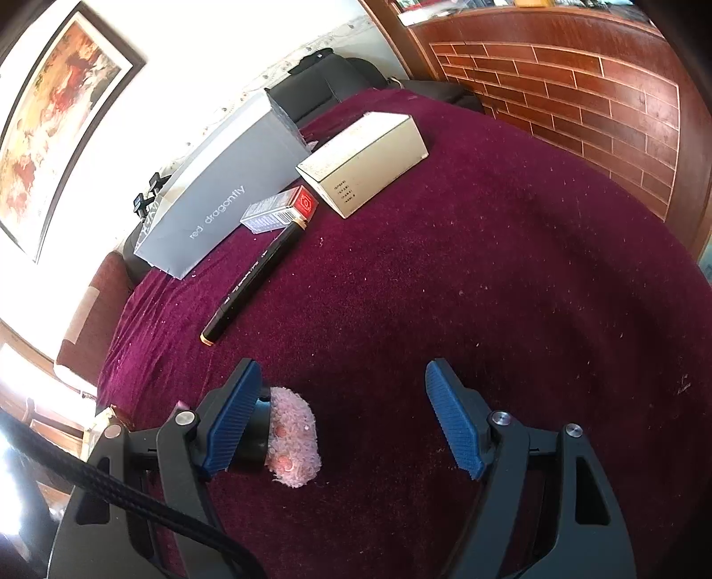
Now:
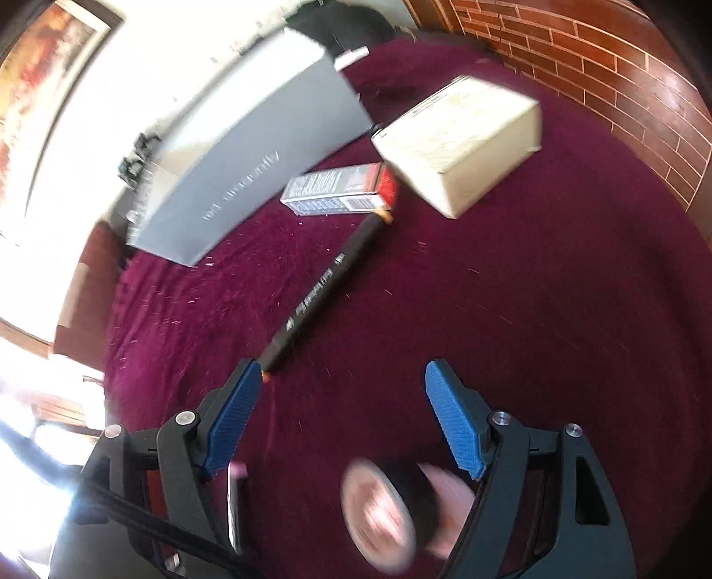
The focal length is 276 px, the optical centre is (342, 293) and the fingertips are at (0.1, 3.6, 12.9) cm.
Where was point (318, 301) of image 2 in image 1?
[247, 285]
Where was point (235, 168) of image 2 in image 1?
[211, 197]
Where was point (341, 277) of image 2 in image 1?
[264, 268]
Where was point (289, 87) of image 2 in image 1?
[246, 136]
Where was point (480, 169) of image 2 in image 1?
[354, 176]
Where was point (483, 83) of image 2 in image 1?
[379, 114]
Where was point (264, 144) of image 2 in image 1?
[232, 179]
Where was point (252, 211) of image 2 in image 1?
[227, 235]
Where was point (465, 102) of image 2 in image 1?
[359, 131]
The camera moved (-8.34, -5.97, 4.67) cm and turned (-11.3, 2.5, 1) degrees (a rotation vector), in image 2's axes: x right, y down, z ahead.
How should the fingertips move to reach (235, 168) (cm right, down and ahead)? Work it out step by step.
Match in image 1: (211, 197)
Lens distortion: too large to triangulate
Estimated depth ≈ 22.8 cm
Right of the camera ≈ -10.1 cm
Down from the camera ≈ -11.9 cm
From the fingertips = (right, down, depth) − fingertips = (-10.1, -11.9, 22.8) − (0.1, 3.6, 12.9) = (-10.2, -15.5, 9.9) cm
Is that point where the fingertips would close? no
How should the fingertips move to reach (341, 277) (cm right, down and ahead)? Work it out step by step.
Match in image 1: (264, 268)
Lens distortion: small
With the camera's turn undone = (264, 268) rotated by (11.3, -2.5, -1) degrees = (247, 212)
Shift in x = 247 − 341 = -94 px
Pixels from centre = 247 − 342 = -95 px
Depth = (focal length × move right − pixels from centre × move ahead) / shift = (276 × (-8.34) − (-95) × 4.67) / (-94) = (-2301.84 − (-443.65)) / (-94) = -1858.19 / (-94) = 19.8 cm
Right of the camera = (x − centre x) × depth / focal length = (341 − 342) × 19.8 / 276 = -0.1 cm
Down from the camera = (y − centre y) × depth / focal length = (277 − 293) × 19.8 / 276 = -1.1 cm
From the fingertips = (right, down, depth) − fingertips = (-0.1, -1.1, 19.8) − (0.1, 3.6, 12.9) = (-0.2, -4.7, 6.9) cm
Is that point where the fingertips would close? no
